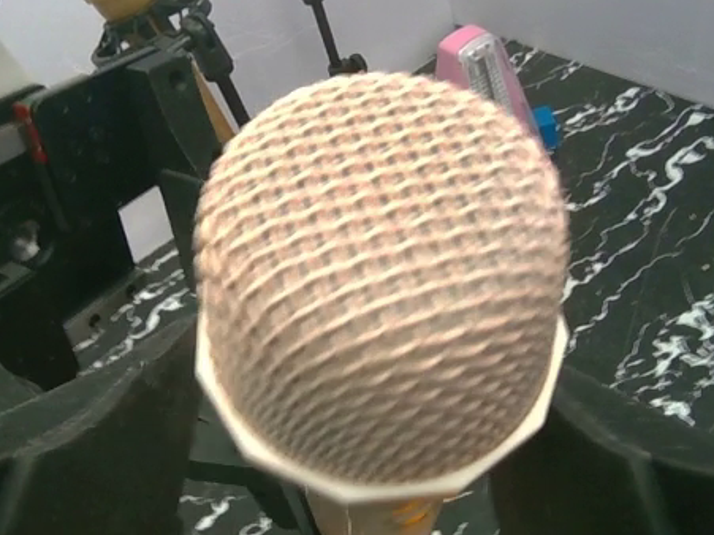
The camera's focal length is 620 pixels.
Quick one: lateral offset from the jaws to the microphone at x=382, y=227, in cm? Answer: Right: 0.6 cm.
